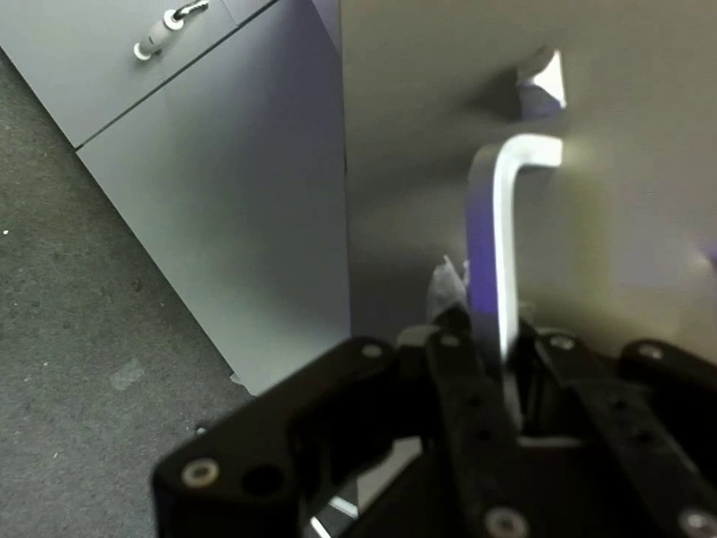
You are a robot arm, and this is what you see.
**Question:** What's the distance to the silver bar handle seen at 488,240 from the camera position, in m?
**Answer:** Roughly 0.133 m.

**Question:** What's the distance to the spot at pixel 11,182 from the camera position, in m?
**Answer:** Roughly 0.958 m.

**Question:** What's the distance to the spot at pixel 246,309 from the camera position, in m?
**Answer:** Roughly 0.889 m.

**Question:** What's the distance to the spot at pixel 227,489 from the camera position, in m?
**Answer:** Roughly 0.081 m.

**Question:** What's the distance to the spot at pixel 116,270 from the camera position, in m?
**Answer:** Roughly 1.057 m.

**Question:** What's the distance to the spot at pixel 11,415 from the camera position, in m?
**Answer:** Roughly 0.963 m.

